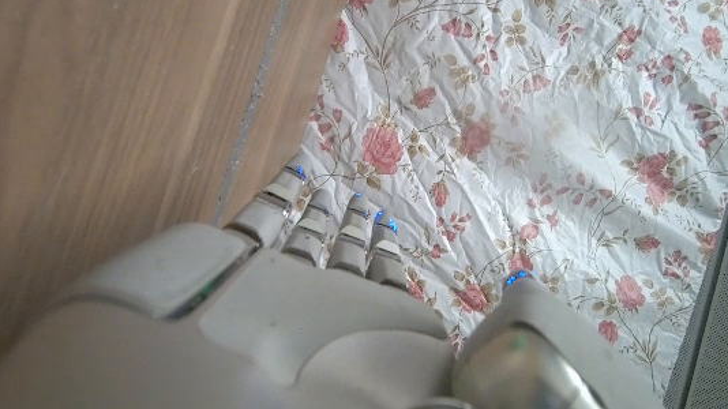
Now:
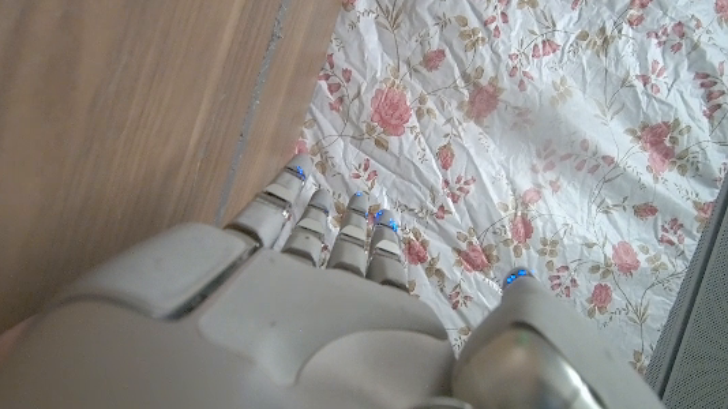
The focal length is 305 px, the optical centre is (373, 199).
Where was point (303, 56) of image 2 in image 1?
[290, 104]
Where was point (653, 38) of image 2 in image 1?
[643, 71]
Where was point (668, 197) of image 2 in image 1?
[670, 228]
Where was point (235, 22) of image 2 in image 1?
[206, 94]
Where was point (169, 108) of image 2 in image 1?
[128, 197]
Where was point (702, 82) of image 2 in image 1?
[696, 113]
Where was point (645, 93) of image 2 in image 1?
[639, 125]
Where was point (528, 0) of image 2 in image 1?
[516, 38]
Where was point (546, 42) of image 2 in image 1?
[536, 78]
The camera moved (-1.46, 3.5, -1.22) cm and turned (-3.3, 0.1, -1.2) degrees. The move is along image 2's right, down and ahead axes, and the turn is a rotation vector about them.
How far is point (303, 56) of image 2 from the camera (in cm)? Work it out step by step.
Same point in image 1: (290, 104)
Lens distortion: small, but non-square pixels can throw off triangulation
Depth ~ 40.8 cm
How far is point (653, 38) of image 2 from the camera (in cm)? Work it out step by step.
Same point in image 1: (643, 71)
Lens distortion: small, but non-square pixels can throw off triangulation
Depth ~ 56.5 cm
